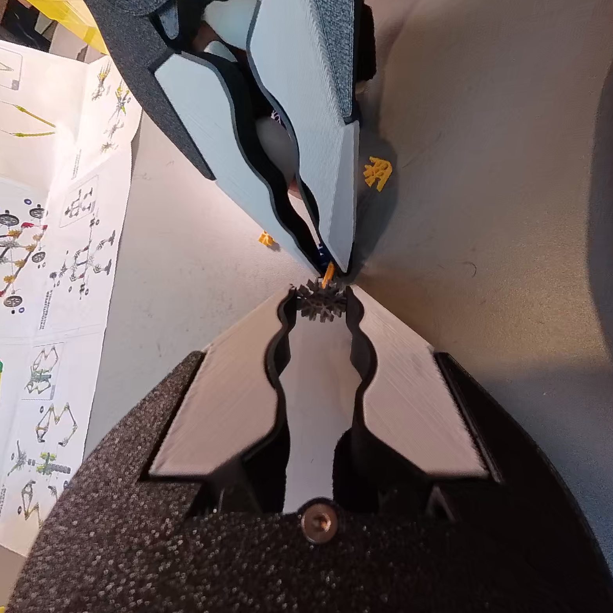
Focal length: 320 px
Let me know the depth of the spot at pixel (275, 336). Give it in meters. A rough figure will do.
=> 0.10
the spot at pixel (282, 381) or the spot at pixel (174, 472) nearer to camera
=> spot at pixel (174, 472)
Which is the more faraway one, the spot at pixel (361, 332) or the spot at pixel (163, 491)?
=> spot at pixel (361, 332)
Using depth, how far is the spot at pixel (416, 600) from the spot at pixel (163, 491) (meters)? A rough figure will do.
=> 0.05
